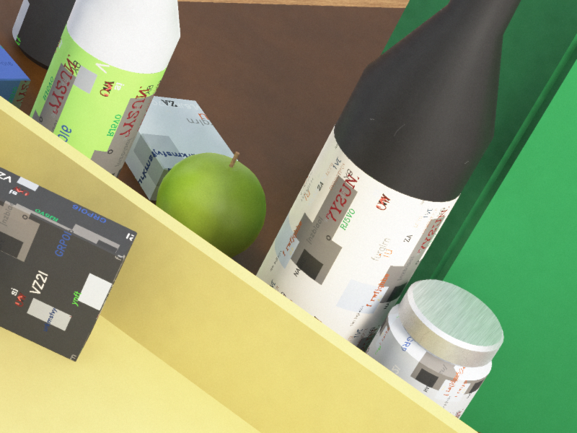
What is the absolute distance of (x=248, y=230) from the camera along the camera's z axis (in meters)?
0.874

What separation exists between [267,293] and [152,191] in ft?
0.637

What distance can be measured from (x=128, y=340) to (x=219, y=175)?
12.6 centimetres

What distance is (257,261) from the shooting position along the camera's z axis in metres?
0.926

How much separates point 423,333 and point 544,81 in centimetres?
14.7

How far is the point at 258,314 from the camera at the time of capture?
0.758 m

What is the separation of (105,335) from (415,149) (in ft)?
0.657

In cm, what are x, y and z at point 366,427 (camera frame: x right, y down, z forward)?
(4.0, 10.9, 75.0)

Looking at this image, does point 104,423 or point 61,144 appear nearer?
point 104,423

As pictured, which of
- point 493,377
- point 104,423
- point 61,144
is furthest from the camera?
point 493,377

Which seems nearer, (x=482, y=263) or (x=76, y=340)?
(x=76, y=340)

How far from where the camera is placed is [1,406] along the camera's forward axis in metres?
0.710

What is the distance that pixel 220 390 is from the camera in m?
0.784

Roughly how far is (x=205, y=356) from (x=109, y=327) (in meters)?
0.058

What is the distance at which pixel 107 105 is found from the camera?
0.824 meters

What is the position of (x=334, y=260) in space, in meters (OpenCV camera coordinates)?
(0.024, 0.023, 0.767)

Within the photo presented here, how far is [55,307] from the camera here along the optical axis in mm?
747

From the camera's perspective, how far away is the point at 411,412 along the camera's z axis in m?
0.736

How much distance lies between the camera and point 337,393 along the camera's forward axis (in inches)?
29.59

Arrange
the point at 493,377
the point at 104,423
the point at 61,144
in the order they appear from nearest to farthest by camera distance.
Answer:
the point at 104,423 < the point at 61,144 < the point at 493,377

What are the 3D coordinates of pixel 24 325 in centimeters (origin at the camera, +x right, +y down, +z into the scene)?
(-13.7, 5.6, 75.5)

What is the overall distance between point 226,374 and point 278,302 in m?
0.055
